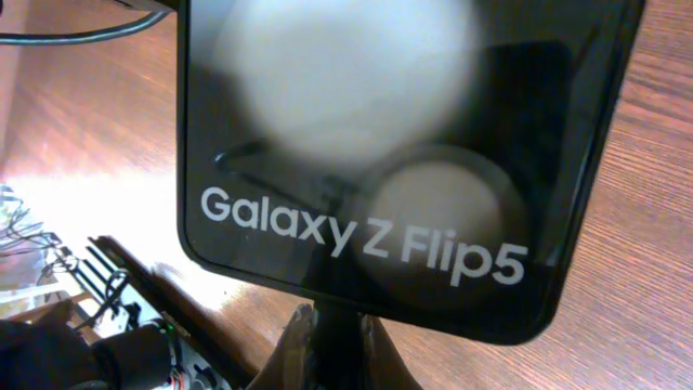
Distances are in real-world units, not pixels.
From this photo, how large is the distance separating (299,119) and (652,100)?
240mm

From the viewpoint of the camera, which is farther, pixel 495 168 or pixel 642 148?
pixel 642 148

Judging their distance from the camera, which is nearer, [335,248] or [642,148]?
[335,248]

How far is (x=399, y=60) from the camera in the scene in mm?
54

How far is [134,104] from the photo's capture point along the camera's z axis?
1.460ft

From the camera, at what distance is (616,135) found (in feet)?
0.692

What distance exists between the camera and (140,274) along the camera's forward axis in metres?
0.428

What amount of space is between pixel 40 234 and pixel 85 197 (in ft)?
7.429

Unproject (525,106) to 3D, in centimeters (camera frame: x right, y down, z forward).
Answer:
(2.6, -1.3, 5.1)

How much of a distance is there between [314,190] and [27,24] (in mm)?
795

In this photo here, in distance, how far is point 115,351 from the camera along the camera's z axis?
315 millimetres

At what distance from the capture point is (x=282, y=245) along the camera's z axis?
64mm

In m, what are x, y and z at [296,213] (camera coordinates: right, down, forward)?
(-0.008, 0.004, 0.062)

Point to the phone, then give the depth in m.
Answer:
(401, 142), 0.056 m

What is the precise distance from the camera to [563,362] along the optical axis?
0.222 metres

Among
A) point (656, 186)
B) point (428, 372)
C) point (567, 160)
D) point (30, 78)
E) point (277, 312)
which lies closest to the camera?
point (567, 160)

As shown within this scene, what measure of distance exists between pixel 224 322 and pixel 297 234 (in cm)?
34.6

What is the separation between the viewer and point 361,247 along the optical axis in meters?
0.060
